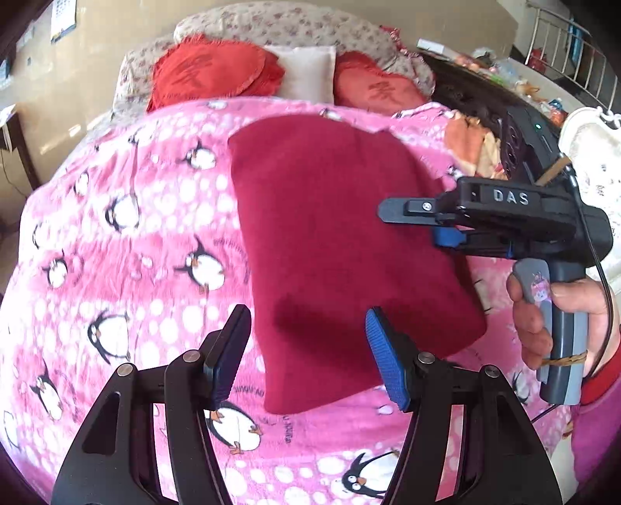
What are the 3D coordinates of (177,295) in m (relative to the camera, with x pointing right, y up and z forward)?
(-0.123, -0.039, 0.201)

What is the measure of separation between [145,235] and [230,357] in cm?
20.8

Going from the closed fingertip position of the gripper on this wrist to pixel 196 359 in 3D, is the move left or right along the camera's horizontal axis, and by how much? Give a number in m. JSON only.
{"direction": "left", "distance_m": 0.039}

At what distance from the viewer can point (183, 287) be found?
20.6cm

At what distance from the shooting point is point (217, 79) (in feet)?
1.560

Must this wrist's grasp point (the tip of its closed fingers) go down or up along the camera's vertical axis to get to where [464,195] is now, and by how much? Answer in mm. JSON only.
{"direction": "up", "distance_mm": 65}

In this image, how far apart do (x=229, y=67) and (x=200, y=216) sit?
20.65 inches

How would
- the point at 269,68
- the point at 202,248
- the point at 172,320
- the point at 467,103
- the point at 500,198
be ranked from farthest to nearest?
the point at 467,103, the point at 269,68, the point at 202,248, the point at 172,320, the point at 500,198

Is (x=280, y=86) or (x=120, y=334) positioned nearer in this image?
(x=120, y=334)

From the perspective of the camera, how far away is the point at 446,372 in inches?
2.53

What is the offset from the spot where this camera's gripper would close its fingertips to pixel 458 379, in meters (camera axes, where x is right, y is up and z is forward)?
(0.055, -0.011, -0.066)

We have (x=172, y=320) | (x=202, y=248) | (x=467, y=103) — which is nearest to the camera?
(x=172, y=320)

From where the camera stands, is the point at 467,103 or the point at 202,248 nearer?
the point at 202,248

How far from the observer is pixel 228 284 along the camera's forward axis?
210mm

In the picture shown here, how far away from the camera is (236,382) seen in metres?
0.162

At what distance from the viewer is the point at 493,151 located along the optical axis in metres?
0.421

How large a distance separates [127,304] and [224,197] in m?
0.151

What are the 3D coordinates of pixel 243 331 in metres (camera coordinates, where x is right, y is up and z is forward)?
(-0.030, -0.036, 0.106)

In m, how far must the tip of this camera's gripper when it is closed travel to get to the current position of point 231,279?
0.108

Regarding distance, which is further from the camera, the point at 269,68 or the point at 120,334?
the point at 269,68

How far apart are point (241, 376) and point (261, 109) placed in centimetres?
37.6

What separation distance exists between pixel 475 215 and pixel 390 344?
83 millimetres

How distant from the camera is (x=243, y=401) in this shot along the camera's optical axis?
154 mm

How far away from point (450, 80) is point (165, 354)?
149.8cm

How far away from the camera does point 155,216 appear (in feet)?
0.741

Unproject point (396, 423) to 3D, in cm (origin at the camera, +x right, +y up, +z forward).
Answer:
(7.4, -14.2, 15.3)

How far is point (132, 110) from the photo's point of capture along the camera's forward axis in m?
0.531
